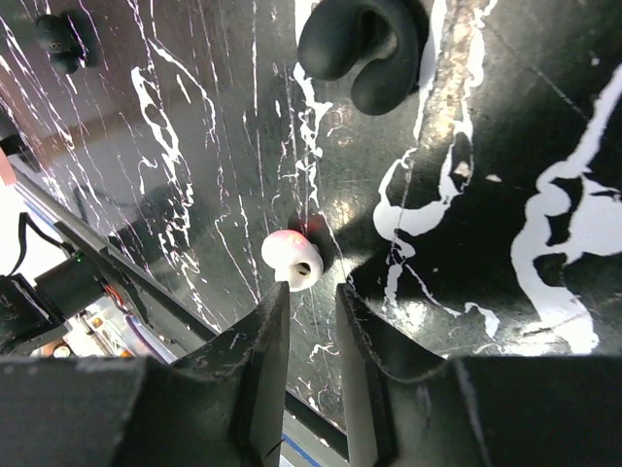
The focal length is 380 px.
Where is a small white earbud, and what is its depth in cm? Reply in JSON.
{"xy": [294, 258], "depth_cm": 14.4}
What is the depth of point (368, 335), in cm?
8.9
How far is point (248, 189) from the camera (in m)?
0.156
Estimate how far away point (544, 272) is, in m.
0.090
